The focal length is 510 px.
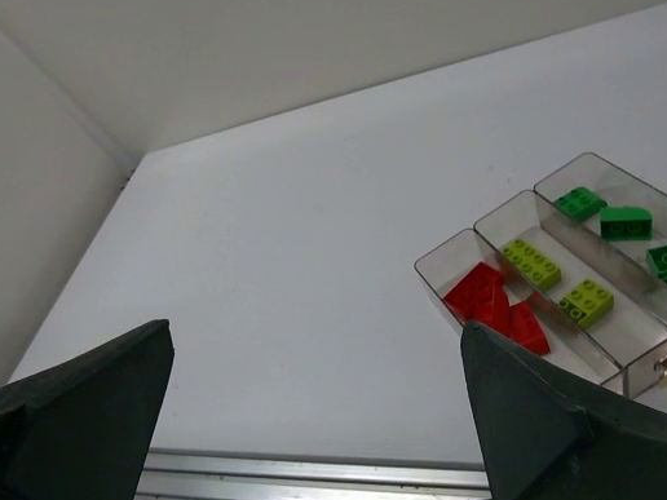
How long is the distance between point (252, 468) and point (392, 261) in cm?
30.2

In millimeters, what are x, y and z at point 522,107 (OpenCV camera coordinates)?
(280, -210, 753)

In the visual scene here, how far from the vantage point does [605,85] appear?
27.88 inches

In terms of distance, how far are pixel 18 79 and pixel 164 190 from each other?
1.218ft

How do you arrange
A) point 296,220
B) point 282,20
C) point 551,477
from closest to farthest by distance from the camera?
point 551,477 → point 296,220 → point 282,20

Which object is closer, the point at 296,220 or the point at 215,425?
the point at 215,425

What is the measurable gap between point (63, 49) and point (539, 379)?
1195 mm

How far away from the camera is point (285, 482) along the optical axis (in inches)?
20.99

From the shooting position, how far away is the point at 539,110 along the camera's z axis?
0.735 m

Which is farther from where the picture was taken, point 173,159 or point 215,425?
point 173,159

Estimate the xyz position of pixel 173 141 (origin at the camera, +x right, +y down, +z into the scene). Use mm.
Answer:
(-373, -253, 1192)

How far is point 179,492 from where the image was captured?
58.1cm

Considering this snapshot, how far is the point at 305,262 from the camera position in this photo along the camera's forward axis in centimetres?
73.3

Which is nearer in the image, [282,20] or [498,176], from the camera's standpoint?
[498,176]

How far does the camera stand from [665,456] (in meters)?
0.056

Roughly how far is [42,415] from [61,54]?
117.5 centimetres

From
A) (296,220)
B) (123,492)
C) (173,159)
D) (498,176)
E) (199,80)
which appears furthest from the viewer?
(173,159)

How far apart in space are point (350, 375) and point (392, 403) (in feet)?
0.211

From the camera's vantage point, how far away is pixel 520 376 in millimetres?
101

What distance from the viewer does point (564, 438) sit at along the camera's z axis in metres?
0.081

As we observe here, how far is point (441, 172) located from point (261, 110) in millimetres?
494

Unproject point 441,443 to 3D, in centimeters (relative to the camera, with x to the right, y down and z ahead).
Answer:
(10.5, 18.8, 48.4)

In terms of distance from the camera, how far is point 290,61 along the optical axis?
976 millimetres
